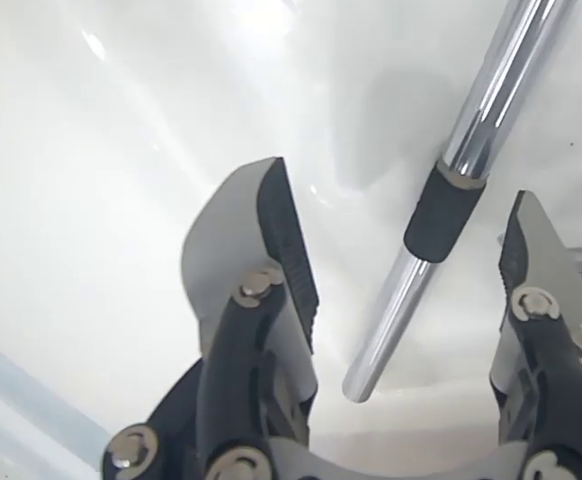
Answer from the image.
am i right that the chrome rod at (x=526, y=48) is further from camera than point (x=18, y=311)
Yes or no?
No
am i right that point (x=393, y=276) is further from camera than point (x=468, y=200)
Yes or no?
Yes
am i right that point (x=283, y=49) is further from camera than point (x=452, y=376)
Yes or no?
No
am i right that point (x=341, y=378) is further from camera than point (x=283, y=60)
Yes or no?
Yes
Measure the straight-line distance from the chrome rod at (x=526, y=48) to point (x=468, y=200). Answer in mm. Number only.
50
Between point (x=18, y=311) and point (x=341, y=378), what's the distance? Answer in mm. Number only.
184
